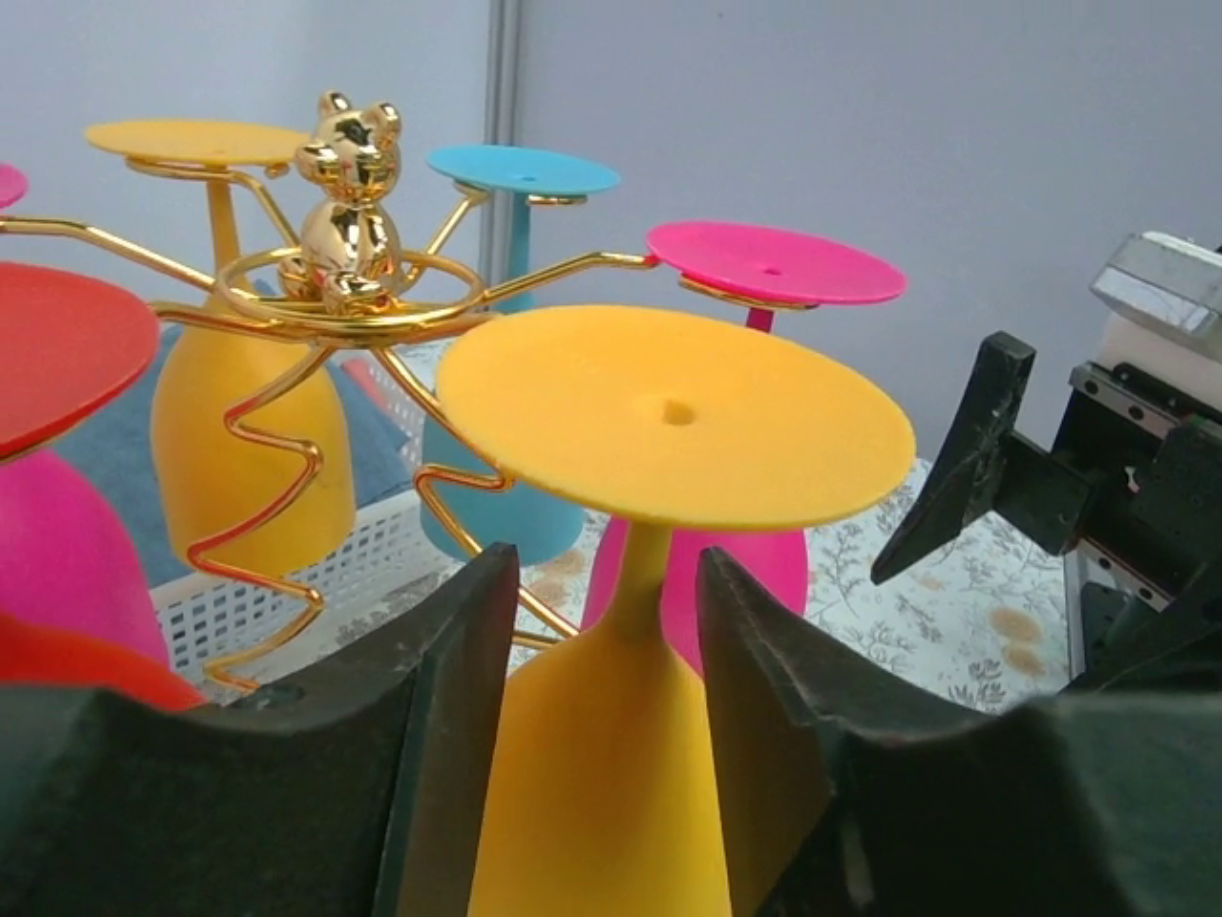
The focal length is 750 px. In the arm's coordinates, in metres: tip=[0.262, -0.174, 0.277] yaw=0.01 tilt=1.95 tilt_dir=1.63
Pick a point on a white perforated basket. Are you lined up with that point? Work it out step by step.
White perforated basket: at (210, 616)
Going straight down, the gripper lands at: (596, 561)
Error right in the picture ~ -0.188 m
Error up in the picture ~ 0.187 m (measured in the arm's xy plane; from this camera angle, the point appears below the landing spot)
Picture right, in the arm's axes = (cos(yaw), sin(yaw)) = (cos(0.01), sin(0.01)) = (1.000, 0.010)
Picture up, in the arm's axes = (-sin(yaw), cos(yaw)) = (-0.010, 1.000)
Move = error right * picture right + error up * picture up = -0.188 * (1.000, 0.010) + 0.187 * (-0.010, 1.000) = (-0.190, 0.185) m
Target = tip + move = (0.262, -0.174) + (-0.190, 0.185) = (0.072, 0.011) m
Length of the move = sqrt((-0.190)**2 + 0.185**2) = 0.265 m
Lined up (within 0.02 m)? 0.265 >= 0.02, so no
